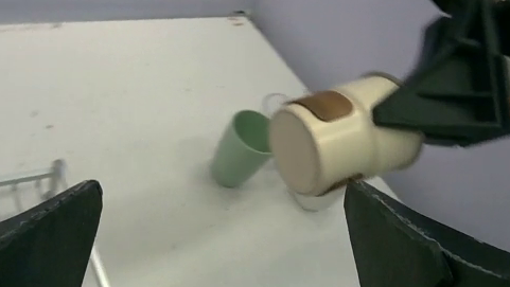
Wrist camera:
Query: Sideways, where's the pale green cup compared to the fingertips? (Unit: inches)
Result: 0.5 inches right
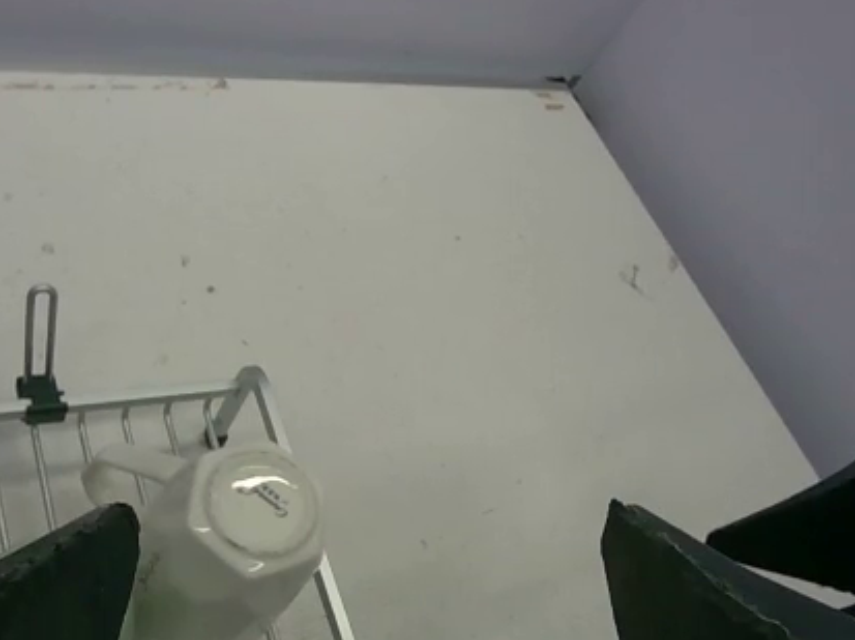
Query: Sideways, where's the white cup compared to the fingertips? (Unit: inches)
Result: 2.4 inches left
